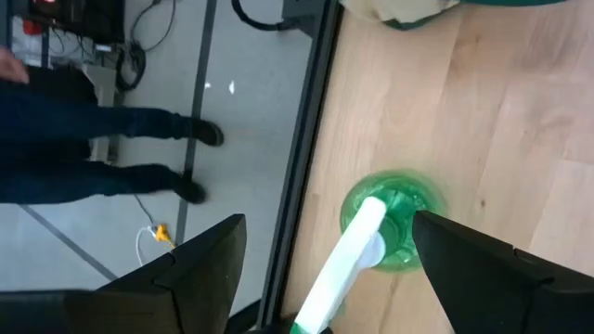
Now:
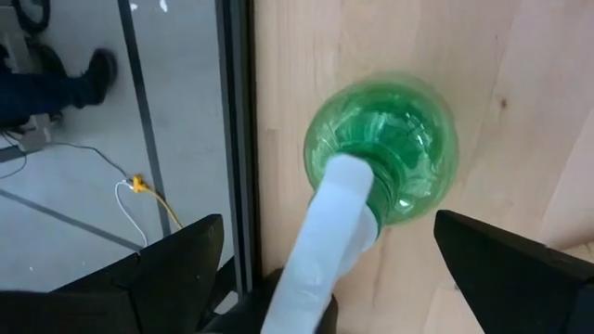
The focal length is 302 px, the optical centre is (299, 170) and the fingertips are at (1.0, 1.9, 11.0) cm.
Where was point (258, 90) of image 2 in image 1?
[313, 164]
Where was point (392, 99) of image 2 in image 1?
[406, 186]
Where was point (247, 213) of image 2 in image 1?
[283, 257]
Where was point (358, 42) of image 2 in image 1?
[388, 146]
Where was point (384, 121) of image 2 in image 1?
[399, 197]
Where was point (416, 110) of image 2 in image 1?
[419, 195]
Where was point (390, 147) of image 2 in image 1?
[401, 214]
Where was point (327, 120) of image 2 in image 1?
[359, 192]
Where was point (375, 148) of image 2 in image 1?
[391, 212]
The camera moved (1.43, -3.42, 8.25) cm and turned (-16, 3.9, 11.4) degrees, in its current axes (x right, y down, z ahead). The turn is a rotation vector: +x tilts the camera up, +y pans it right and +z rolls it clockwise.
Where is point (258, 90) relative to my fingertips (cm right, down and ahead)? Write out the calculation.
In image 1: (313, 164)
Lens distortion: small
Without the rotation = (313, 164) rotated by (16, -3.9, -11.4) degrees = (282, 77)
Disparity in x = 282 − 258 = 24 px
Pixels from centre = 282 − 299 = -17 px
Depth = (focal length × move right − pixels from centre × move ahead) ÷ disparity = (302 × 1.43 − (-17) × 8.25) ÷ 24 = (431.86 − (-140.25)) ÷ 24 = 572.11 ÷ 24 = 23.8 cm
Right of the camera = (x − centre x) × depth ÷ focal length = (258 − 299) × 23.8 ÷ 302 = -3.2 cm
Down from the camera = (y − centre y) × depth ÷ focal length = (90 − 170) × 23.8 ÷ 302 = -6.3 cm
Offset = (right, down, depth) − fingertips = (-3.2, -6.3, 23.8) − (1.0, 1.9, 11.0) = (-4.2, -8.2, 12.8) cm
Would closing now pinch that exact spot? no
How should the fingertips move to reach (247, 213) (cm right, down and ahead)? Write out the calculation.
In image 1: (283, 257)
Lens distortion: small
Without the rotation = (283, 257) rotated by (16, -3.9, -11.4) degrees = (272, 174)
Disparity in y = 174 − 213 = -39 px
Pixels from centre = 174 − 170 = 4 px
Depth = (focal length × move down − pixels from centre × move ahead) ÷ disparity = (302 × (-3.42) − 4 × 8.25) ÷ (-39) = (-1032.84 − 33) ÷ (-39) = -1065.84 ÷ (-39) = 27.3 cm
Right of the camera = (x − centre x) × depth ÷ focal length = (247 − 299) × 27.3 ÷ 302 = -4.7 cm
Down from the camera = (y − centre y) × depth ÷ focal length = (213 − 170) × 27.3 ÷ 302 = 3.9 cm
Offset = (right, down, depth) − fingertips = (-4.7, 3.9, 27.3) − (1.0, 1.9, 11.0) = (-5.7, 2.0, 16.3) cm
Would closing now pinch that exact spot? no
